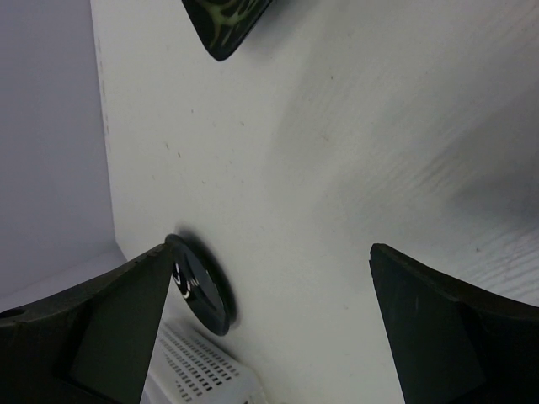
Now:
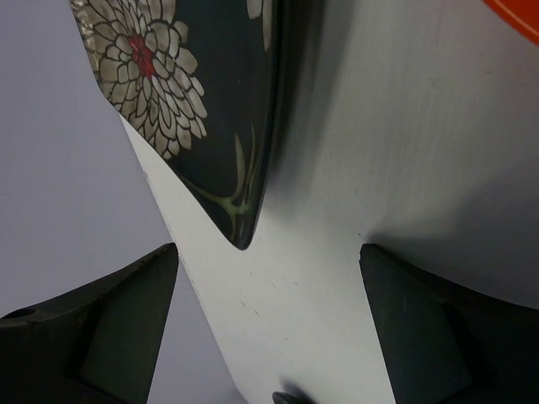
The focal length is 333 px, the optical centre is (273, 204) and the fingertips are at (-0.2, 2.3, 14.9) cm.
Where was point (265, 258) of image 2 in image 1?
[218, 94]
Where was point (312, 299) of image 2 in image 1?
[252, 142]
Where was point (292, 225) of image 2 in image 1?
[262, 70]
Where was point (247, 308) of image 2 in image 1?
[169, 150]
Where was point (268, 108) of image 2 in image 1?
out of view
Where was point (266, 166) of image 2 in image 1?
out of view
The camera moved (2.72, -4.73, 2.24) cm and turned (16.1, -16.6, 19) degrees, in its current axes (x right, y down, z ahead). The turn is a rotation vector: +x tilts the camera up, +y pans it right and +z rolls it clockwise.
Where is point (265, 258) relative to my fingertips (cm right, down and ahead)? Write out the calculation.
In image 1: (218, 94)
Lens distortion: small
Without the rotation = (218, 94) rotated by (-16.1, 16.6, -19) degrees = (298, 198)
Shift in y = 198 − 258 = -60 px
Pixels from centre = 198 − 204 = -6 px
Depth = (focal length × move down − pixels from centre × move ahead) ÷ shift = (333 × (-4.73) − (-6) × 2.24) ÷ (-60) = (-1575.09 − (-13.44)) ÷ (-60) = -1561.65 ÷ (-60) = 26.0 cm
Right of the camera = (x − centre x) × depth ÷ focal length = (265 − 273) × 26.0 ÷ 333 = -0.6 cm
Down from the camera = (y − centre y) × depth ÷ focal length = (258 − 204) × 26.0 ÷ 333 = 4.2 cm
From the fingertips = (right, down, depth) − fingertips = (-0.6, 4.2, 26.0) − (-0.2, 2.3, 14.9) = (-0.4, 1.9, 11.1) cm
Between the fingers? no
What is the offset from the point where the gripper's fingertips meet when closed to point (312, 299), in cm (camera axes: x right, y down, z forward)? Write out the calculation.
In image 1: (252, 142)
Lens distortion: small
Without the rotation = (252, 142) rotated by (-16.1, 16.6, -19) degrees = (345, 229)
Shift in y = 229 − 299 = -70 px
Pixels from centre = 229 − 204 = 25 px
Depth = (focal length × move down − pixels from centre × move ahead) ÷ shift = (333 × (-4.73) − 25 × 2.24) ÷ (-70) = (-1575.09 − 56) ÷ (-70) = -1631.09 ÷ (-70) = 23.3 cm
Right of the camera = (x − centre x) × depth ÷ focal length = (312 − 273) × 23.3 ÷ 333 = 2.7 cm
Down from the camera = (y − centre y) × depth ÷ focal length = (299 − 204) × 23.3 ÷ 333 = 6.6 cm
From the fingertips = (right, down, depth) − fingertips = (2.7, 6.6, 23.3) − (-0.2, 2.3, 14.9) = (2.9, 4.3, 8.4) cm
Between the fingers? no
